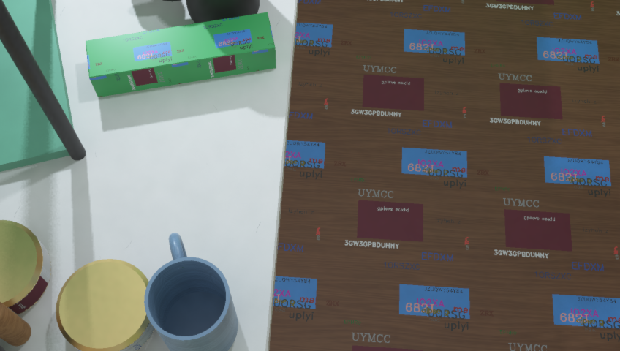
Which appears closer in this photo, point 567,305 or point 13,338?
point 13,338

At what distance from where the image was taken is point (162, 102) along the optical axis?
0.819 m

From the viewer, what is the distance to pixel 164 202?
77.5 cm

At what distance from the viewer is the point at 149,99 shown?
32.32 inches

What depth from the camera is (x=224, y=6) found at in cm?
81.2

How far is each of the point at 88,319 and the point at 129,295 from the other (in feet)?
0.130

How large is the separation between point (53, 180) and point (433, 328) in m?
0.906

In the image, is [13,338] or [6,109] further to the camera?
[6,109]

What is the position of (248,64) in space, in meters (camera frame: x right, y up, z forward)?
(-0.063, 0.113, 0.820)

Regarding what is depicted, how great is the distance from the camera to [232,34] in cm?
80.7

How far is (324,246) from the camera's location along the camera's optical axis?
1562mm

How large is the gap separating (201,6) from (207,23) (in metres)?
0.020

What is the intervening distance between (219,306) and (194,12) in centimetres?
31.1

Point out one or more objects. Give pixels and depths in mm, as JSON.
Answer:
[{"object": "box", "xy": [180, 54], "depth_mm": 797}]

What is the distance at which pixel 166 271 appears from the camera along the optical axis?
25.84 inches

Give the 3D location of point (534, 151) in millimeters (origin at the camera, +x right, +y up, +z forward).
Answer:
(462, 50, 1652)

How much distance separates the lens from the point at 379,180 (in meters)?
1.620

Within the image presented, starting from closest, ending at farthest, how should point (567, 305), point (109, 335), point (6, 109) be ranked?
point (109, 335), point (6, 109), point (567, 305)
